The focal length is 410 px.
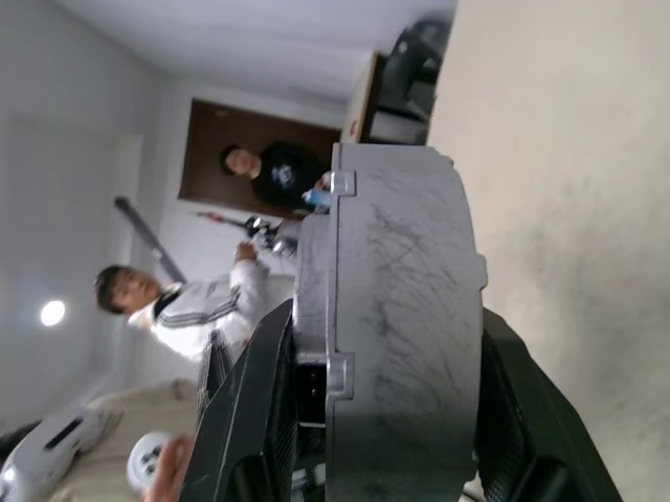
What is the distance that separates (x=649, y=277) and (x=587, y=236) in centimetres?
4.9

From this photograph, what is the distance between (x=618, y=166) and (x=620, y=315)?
8.1 cm

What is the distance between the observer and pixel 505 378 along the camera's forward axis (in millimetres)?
70

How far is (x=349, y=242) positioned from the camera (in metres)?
0.07

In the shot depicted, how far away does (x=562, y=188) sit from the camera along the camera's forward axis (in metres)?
0.27

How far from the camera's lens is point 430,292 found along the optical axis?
6.9cm

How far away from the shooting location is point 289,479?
7.0cm

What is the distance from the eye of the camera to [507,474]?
0.211 feet

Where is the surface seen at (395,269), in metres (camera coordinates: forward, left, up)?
(0.070, -0.011, -0.003)

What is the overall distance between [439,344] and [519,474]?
0.02 metres

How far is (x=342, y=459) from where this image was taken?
68 mm

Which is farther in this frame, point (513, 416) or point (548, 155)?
point (548, 155)

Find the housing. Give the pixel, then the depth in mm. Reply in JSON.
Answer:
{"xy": [393, 325], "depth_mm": 68}

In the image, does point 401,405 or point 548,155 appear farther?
point 548,155

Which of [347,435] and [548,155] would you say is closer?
[347,435]

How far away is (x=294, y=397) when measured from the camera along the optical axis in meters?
0.08

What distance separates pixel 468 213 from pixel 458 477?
0.149ft

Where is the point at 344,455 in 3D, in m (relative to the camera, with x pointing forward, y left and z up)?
(0.068, -0.002, -0.034)
